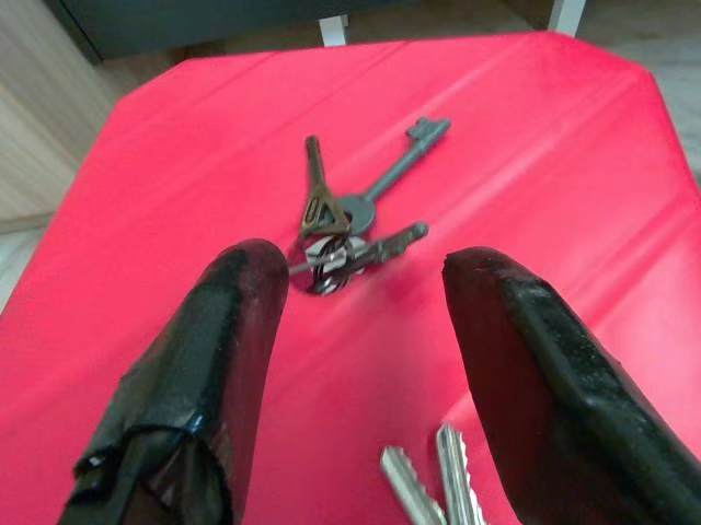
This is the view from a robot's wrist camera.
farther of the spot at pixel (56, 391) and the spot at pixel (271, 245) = spot at pixel (56, 391)
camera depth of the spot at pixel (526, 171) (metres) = 0.158
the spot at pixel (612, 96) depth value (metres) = 0.172
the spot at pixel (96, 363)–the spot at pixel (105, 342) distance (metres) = 0.007
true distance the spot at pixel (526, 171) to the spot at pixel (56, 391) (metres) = 0.175
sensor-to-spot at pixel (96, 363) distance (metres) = 0.145
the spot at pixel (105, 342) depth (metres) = 0.149
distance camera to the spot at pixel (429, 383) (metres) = 0.118
